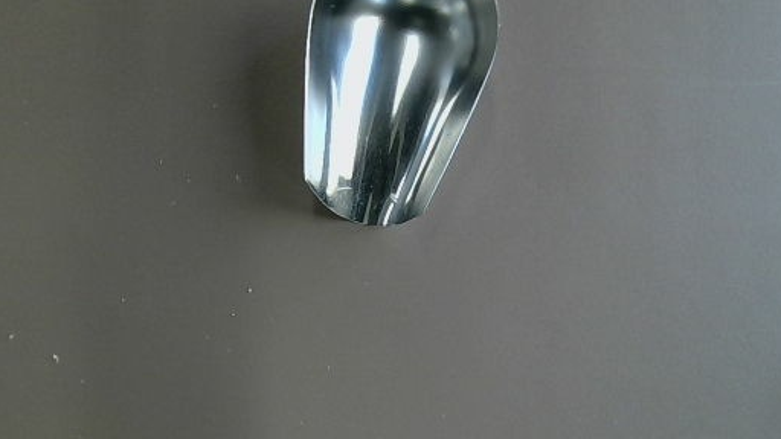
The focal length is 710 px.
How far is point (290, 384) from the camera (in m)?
0.394
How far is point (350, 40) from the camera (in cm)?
37.2
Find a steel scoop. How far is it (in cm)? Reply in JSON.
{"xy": [404, 14], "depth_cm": 37.6}
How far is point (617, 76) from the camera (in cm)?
40.1
